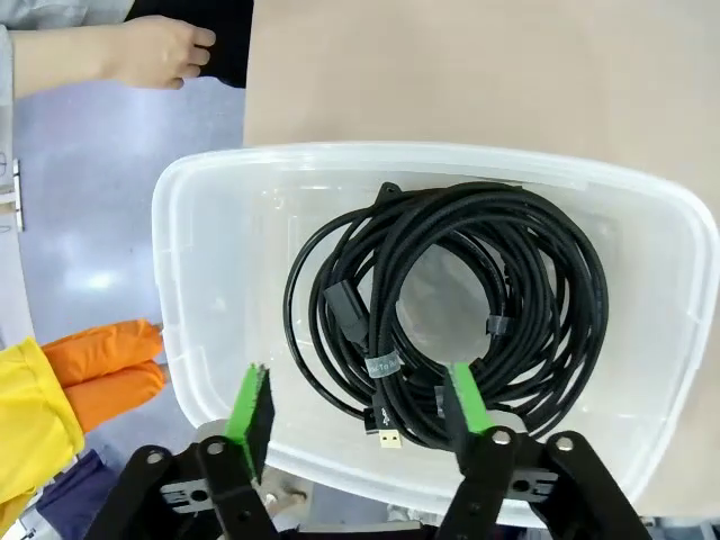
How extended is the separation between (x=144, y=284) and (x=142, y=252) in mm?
156

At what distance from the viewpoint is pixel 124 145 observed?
159.4cm

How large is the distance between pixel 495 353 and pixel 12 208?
3.12 metres

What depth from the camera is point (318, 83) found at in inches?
11.96

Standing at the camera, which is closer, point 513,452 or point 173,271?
point 513,452

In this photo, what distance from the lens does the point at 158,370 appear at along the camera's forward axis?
51.51 inches

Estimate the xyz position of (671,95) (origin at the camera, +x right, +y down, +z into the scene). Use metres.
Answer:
(0.226, -0.133, 0.212)

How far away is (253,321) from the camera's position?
1.145 ft

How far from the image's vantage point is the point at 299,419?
31.1 cm

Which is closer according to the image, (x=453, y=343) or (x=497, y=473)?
(x=497, y=473)

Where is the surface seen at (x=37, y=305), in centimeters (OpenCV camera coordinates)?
(-233.2, 19.7, 230.5)

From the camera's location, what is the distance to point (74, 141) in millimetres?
1722

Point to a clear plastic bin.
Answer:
(186, 282)

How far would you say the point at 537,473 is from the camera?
0.296 ft

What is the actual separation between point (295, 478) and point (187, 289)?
1703 millimetres

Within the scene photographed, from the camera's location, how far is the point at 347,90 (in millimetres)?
298

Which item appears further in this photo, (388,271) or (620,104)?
(620,104)

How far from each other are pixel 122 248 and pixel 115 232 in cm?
8.8
